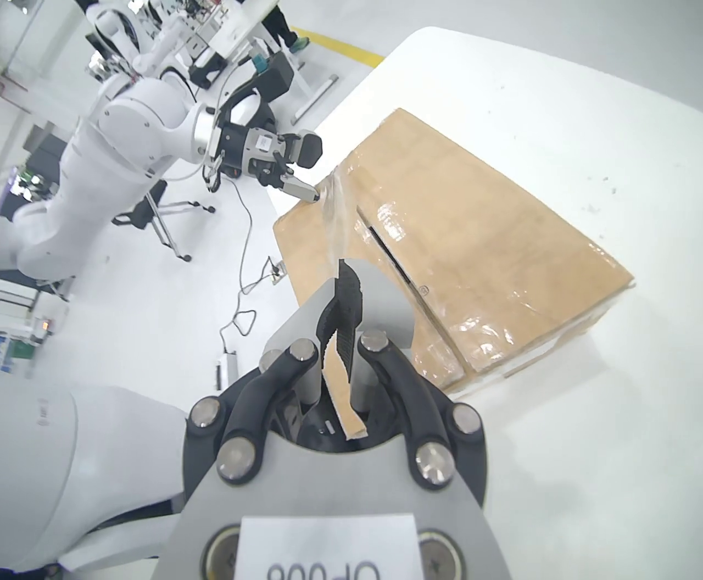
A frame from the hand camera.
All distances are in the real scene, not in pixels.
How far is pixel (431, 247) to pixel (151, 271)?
3020 mm

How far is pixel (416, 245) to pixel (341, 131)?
544 mm

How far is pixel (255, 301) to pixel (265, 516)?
1639 mm

